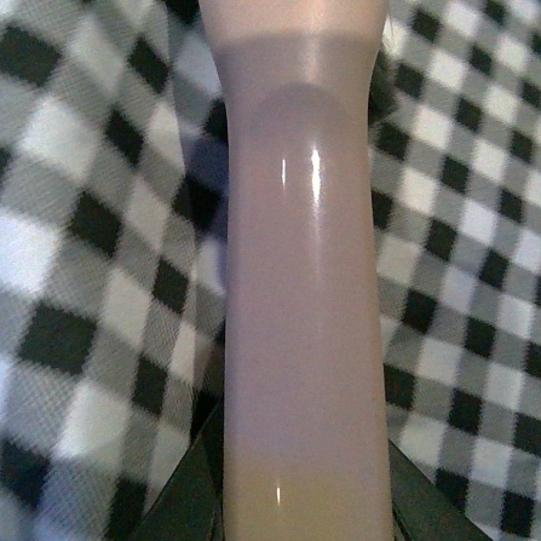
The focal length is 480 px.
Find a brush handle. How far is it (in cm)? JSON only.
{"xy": [306, 450], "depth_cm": 6.6}
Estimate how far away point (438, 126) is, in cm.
14.2
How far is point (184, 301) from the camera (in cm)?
10.6
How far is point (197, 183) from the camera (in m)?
0.11
